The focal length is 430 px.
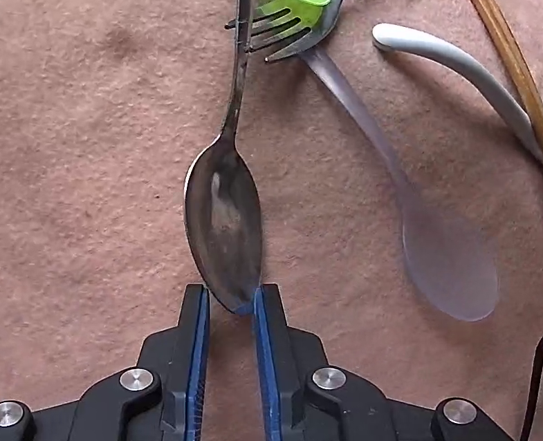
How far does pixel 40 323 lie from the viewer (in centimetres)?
12.3

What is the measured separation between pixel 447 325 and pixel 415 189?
56 mm

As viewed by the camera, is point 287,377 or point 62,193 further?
point 62,193

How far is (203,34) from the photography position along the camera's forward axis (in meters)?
0.147

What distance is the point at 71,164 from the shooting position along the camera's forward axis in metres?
0.130

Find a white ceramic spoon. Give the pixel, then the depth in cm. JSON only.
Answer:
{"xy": [510, 101], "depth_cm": 16.9}

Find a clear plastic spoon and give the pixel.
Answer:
[420,212]

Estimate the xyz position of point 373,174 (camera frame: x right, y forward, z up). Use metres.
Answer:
(0.038, 0.156, 0.017)

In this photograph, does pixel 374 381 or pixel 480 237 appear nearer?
pixel 374 381

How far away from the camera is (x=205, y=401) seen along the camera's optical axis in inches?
5.17

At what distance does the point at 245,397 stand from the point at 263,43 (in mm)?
127

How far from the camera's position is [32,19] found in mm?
132

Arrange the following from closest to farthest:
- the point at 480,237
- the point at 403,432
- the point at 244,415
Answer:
1. the point at 403,432
2. the point at 244,415
3. the point at 480,237

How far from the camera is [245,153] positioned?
0.476 feet

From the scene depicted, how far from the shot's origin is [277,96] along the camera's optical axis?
5.95 inches

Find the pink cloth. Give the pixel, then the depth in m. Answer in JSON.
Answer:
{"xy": [19, 115], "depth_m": 0.127}

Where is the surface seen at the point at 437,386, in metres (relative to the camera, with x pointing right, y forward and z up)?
(0.067, 0.152, -0.067)

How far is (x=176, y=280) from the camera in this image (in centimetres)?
13.5

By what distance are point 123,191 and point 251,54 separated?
0.069 metres

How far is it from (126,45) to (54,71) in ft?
0.092
